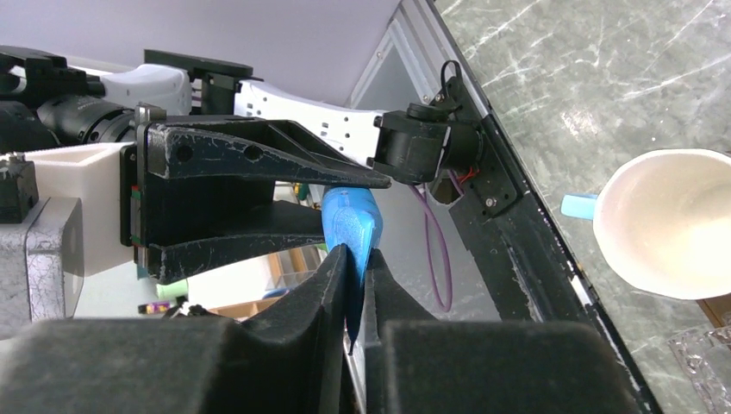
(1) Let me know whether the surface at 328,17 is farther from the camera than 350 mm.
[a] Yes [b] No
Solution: [a] Yes
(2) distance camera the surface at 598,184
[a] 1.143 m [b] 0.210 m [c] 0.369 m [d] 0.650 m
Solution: [c] 0.369 m
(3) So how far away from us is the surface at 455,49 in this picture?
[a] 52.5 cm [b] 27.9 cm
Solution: [a] 52.5 cm
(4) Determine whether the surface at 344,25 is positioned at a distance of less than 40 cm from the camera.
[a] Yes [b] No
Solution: [b] No
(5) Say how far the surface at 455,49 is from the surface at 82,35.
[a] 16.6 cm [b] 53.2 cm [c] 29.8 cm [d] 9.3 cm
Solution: [b] 53.2 cm
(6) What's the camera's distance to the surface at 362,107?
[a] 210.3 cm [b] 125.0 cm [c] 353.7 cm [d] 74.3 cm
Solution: [d] 74.3 cm
